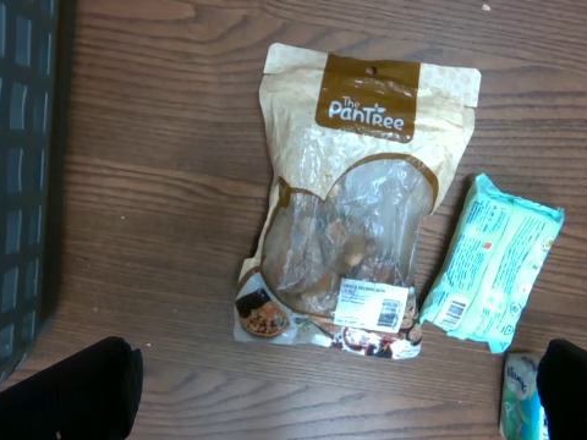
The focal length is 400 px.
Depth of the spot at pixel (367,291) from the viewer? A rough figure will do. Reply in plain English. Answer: The range from the camera to the spot at pixel (367,291) is 282 millimetres.
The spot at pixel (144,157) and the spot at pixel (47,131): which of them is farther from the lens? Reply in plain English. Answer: From the camera's viewpoint, the farther of the spot at pixel (144,157) and the spot at pixel (47,131) is the spot at pixel (144,157).
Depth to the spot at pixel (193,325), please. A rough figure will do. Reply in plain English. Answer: The spot at pixel (193,325) is at a depth of 332 millimetres.
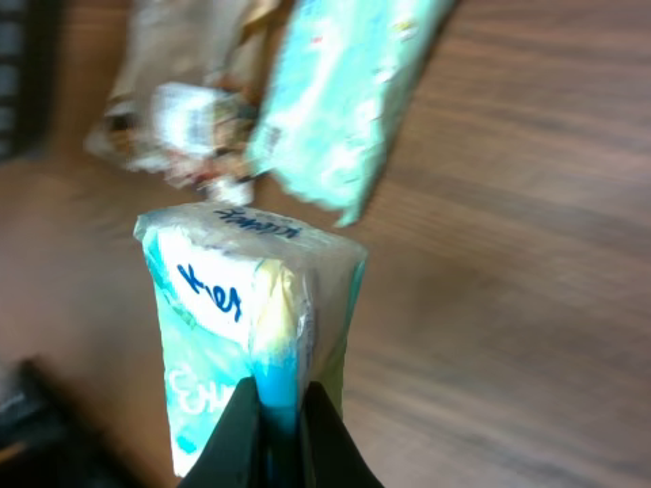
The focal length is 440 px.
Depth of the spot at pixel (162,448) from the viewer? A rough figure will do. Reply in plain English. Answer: The range from the camera to the spot at pixel (162,448) is 341 millimetres.
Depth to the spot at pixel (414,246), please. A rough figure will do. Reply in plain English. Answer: The spot at pixel (414,246) is at a depth of 227 millimetres.
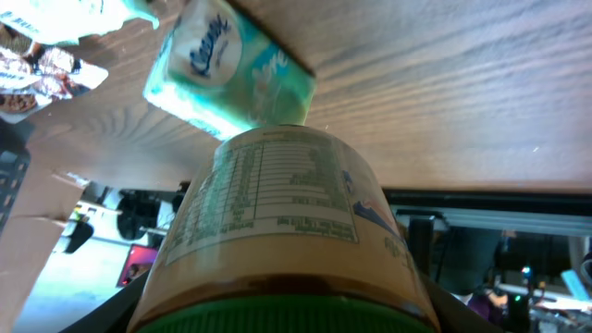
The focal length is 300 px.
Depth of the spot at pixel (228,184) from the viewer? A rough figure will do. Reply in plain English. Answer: The range from the camera to the spot at pixel (228,184) is 80 millimetres.
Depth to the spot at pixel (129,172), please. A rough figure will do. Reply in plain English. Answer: The spot at pixel (129,172) is at a depth of 544 millimetres.
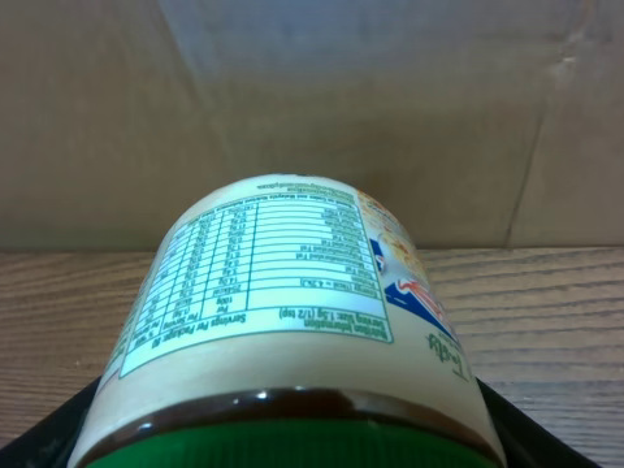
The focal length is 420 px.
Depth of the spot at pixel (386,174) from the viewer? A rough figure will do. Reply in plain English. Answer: The range from the camera to the spot at pixel (386,174) is 218 millimetres.
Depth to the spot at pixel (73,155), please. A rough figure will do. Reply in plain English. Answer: The spot at pixel (73,155) is at a depth of 241 millimetres.
